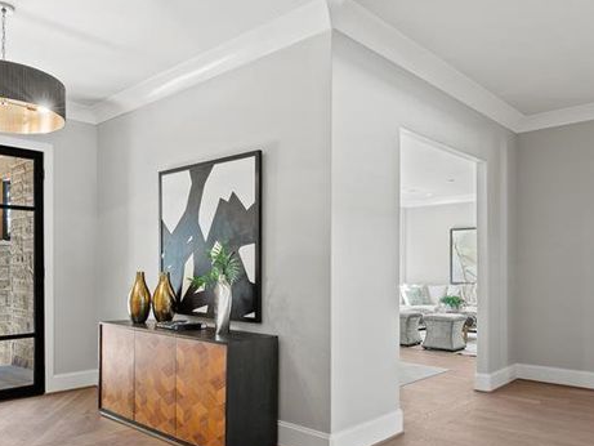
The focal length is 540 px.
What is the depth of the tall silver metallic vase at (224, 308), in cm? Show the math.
Endpoints: (223, 278), (222, 338)
Actual size ≈ 41.3 cm
Apparent size = √((223 - 222)² + (338 - 278)²) = 60 px
Depth = focal length · actual size / apparent size = 540 · 41.3 / 60 = 371.7 cm
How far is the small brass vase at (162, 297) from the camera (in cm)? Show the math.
Endpoints: (163, 271), (163, 322)
Actual size ≈ 40.0 cm
Apparent size = 322 - 271 = 51 px
Depth = focal length · actual size / apparent size = 540 · 40.0 / 51 = 423.5 cm
